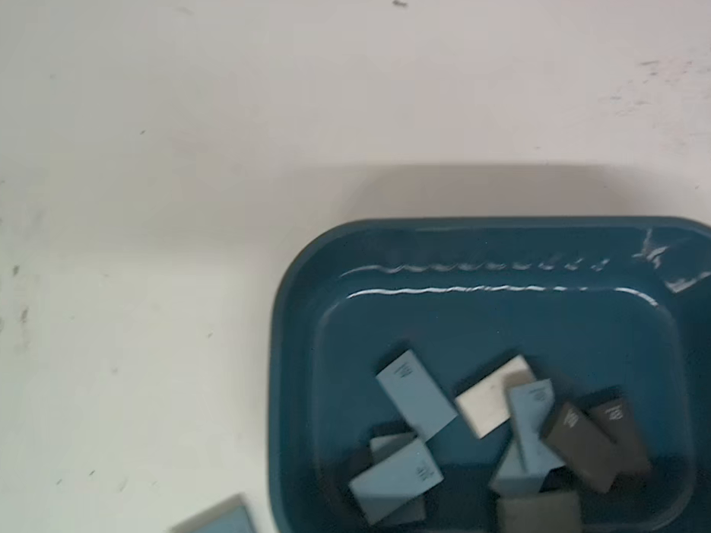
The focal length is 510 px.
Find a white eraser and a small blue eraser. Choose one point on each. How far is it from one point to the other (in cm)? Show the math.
White eraser: pixel (484, 400), depth ≈ 28.8 cm
Small blue eraser: pixel (408, 384), depth ≈ 28.9 cm
Difference in the image plane ≈ 4.4 cm
Depth difference = 28.9 - 28.8 = 0.1 cm
Straight-line distance = sqrt(difference in the image plane^2 + depth difference^2) = sqrt(4.4^2 + 0.1^2) = 4.4 cm
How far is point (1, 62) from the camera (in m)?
0.332
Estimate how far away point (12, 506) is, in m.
0.284
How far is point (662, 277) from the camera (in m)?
0.296
